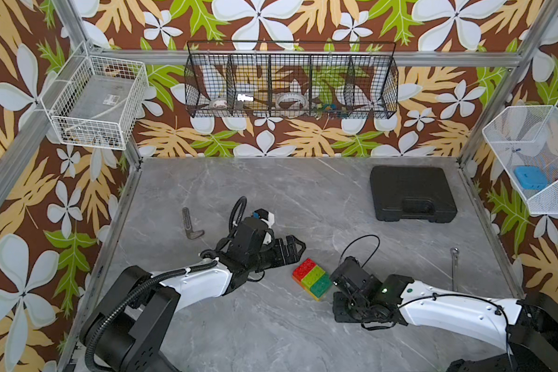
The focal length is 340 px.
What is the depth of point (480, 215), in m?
1.121
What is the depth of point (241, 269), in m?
0.706
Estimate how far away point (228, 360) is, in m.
0.816
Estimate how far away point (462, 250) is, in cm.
101.1
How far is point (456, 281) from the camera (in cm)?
94.4
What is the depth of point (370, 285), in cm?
67.8
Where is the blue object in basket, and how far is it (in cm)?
(531, 177), 81.8 cm
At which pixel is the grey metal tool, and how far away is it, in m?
(191, 234), 1.026 m
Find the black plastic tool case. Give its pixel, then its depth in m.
(429, 196), 1.048 m
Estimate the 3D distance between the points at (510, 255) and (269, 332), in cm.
75.0
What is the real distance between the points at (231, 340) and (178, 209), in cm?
44.9
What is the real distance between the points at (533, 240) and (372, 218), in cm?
42.3
